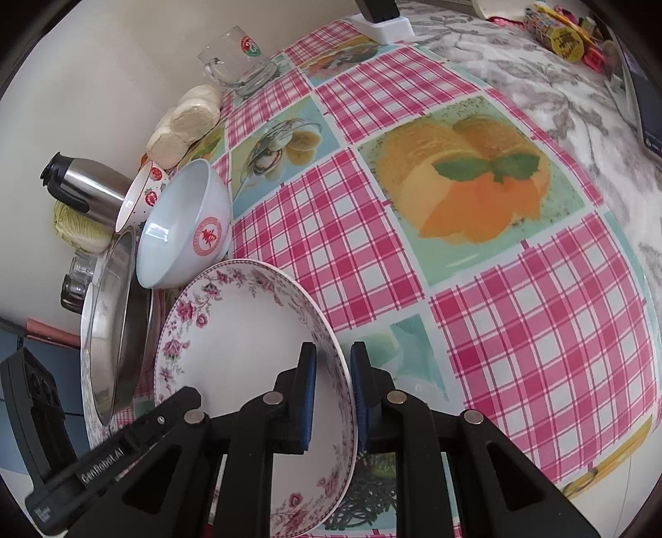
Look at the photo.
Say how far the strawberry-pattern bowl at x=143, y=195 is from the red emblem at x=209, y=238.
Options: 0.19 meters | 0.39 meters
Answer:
0.19 meters
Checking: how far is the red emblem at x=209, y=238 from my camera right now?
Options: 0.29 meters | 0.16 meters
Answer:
0.16 meters
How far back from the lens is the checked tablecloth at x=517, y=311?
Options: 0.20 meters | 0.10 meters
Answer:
0.10 meters
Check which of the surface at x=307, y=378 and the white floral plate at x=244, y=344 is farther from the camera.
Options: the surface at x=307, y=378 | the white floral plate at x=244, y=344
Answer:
the white floral plate at x=244, y=344
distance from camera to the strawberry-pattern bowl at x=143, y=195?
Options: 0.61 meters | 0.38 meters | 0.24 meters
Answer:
0.24 meters
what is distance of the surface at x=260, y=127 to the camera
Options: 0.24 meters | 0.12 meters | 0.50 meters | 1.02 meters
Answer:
0.24 meters
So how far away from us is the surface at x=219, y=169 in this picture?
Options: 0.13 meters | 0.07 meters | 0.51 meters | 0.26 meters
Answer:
0.26 meters
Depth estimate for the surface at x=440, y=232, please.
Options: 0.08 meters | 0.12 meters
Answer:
0.12 meters
